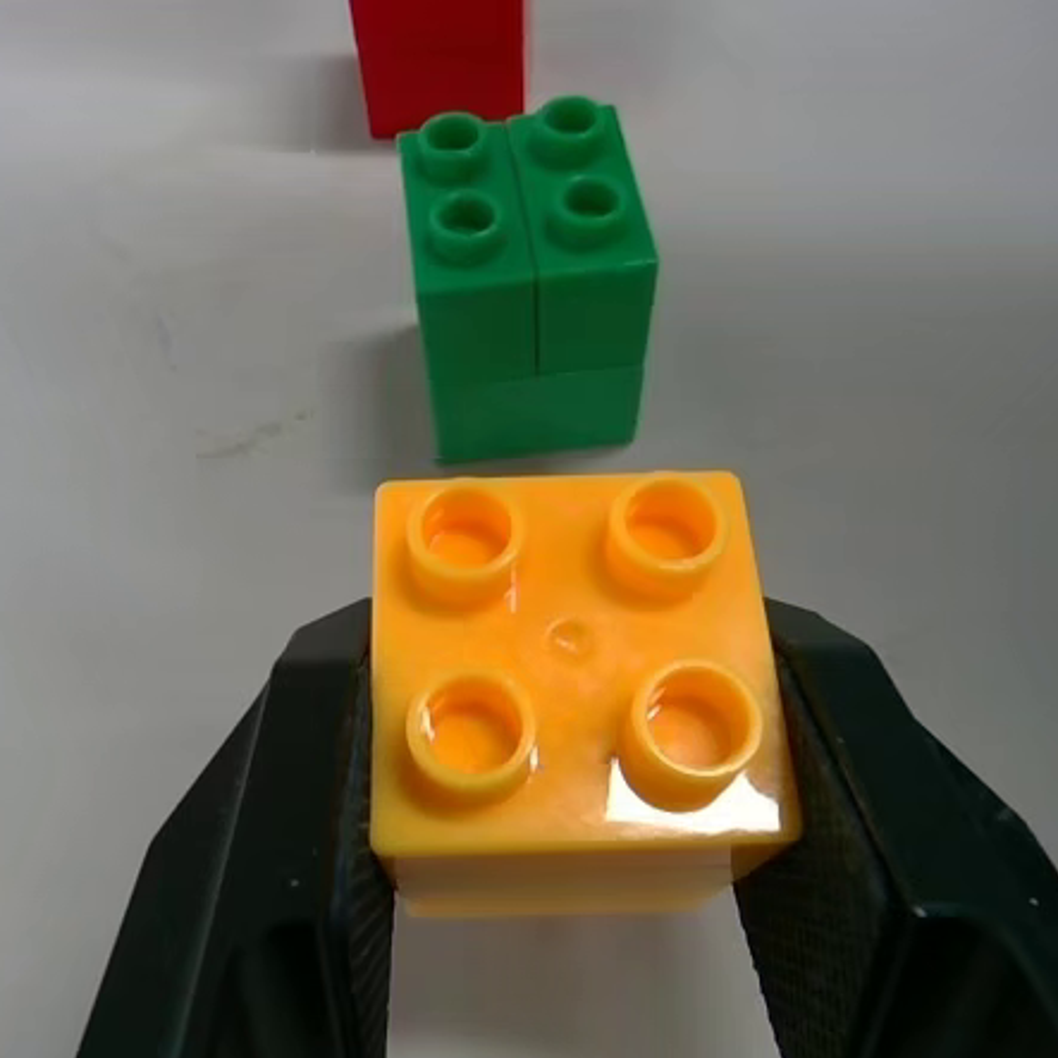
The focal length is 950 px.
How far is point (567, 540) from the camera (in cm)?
8.6
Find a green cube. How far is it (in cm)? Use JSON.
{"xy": [471, 256], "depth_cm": 11.7}
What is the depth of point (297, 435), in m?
0.15
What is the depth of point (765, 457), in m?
0.14
